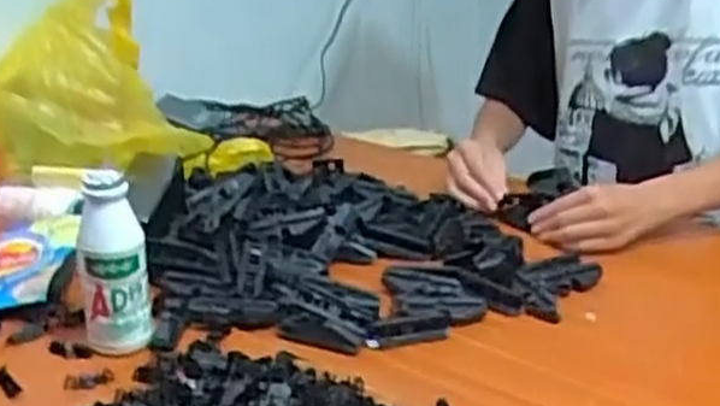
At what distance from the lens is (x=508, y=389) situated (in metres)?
0.71

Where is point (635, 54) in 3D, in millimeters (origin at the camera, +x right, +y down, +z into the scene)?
(386, -208, 1275)

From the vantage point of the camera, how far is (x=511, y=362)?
746mm

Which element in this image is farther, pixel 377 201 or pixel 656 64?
pixel 656 64

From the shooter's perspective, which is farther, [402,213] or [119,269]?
[402,213]

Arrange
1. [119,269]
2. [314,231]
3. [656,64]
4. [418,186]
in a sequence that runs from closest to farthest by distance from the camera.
[119,269] < [314,231] < [656,64] < [418,186]

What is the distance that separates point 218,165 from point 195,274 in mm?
288

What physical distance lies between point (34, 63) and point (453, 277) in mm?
527

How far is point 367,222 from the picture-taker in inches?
37.67

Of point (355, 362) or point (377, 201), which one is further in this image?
point (377, 201)

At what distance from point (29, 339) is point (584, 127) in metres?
0.82

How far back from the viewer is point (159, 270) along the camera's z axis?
2.778ft

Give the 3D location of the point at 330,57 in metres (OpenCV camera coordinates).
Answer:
(-0.048, -0.238, 1.494)

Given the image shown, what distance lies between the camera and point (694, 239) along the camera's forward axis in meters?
1.01

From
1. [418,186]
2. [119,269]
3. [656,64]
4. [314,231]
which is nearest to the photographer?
[119,269]

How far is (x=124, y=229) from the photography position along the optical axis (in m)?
0.72

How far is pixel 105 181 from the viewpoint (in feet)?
2.33

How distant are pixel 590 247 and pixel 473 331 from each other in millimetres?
227

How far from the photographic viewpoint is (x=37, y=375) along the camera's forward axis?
0.71 metres

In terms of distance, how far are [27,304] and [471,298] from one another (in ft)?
1.27

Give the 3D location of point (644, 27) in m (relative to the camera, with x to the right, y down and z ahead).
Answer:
(0.410, -0.253, 1.309)

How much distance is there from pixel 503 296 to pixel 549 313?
43 mm

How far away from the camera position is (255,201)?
0.93 metres
